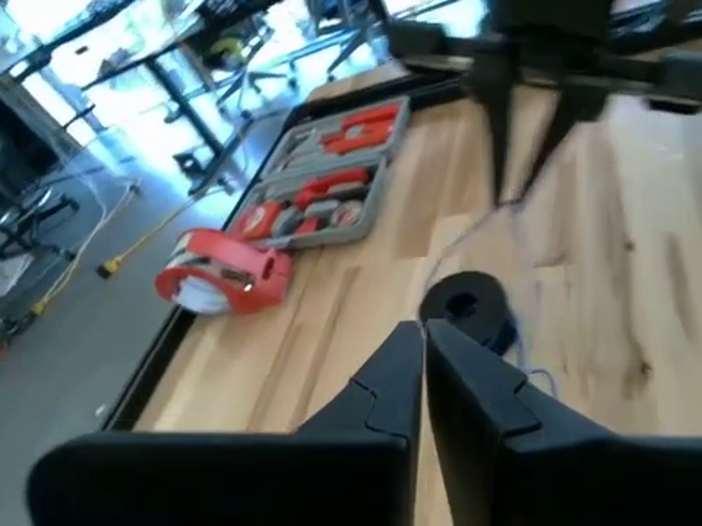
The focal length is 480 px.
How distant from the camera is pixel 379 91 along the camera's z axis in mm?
703

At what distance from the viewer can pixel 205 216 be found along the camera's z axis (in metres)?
2.735

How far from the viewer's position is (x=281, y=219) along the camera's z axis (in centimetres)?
57.5

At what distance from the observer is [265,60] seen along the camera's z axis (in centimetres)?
356.9

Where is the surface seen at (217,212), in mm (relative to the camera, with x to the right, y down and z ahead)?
(-754, -285, 2712)

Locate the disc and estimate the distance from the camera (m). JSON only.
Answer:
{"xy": [464, 298], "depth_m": 0.364}

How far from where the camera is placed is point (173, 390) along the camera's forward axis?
485mm

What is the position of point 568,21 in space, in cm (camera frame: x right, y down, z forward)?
(10.8, -12.1, 23.0)

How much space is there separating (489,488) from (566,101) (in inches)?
10.36

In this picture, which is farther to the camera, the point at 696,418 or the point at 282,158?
the point at 282,158

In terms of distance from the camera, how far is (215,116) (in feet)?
11.986

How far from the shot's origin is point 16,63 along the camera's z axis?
3861 mm

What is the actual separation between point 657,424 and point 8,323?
11.114ft

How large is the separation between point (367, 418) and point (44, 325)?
313.7 cm

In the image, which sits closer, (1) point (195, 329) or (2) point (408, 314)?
(2) point (408, 314)

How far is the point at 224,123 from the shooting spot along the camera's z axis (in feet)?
11.759

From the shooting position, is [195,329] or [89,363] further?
[89,363]
